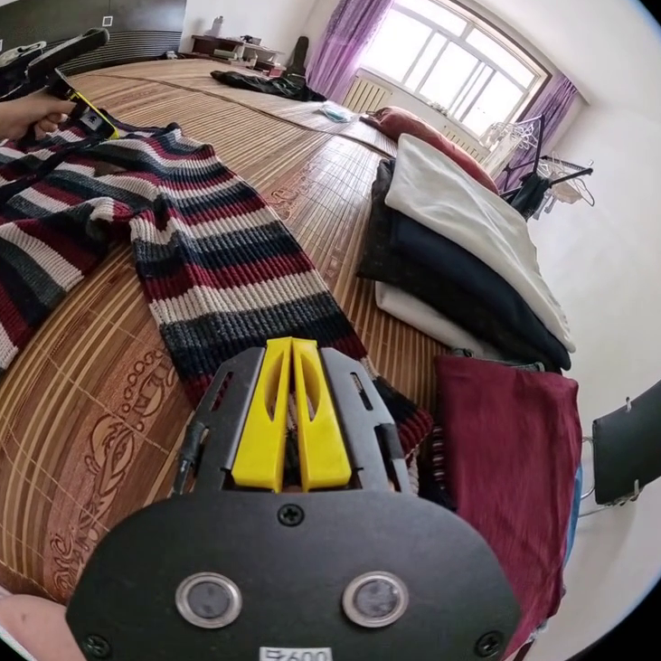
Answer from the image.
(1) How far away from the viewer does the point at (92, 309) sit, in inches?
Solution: 6.8 in
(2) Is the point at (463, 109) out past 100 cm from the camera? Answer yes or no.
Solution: yes
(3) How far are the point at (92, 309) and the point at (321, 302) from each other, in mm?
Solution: 235 mm
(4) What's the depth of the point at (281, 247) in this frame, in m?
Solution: 0.282 m
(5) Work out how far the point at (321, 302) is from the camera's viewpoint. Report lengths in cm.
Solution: 26.8 cm
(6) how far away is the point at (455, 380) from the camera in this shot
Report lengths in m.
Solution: 0.257 m
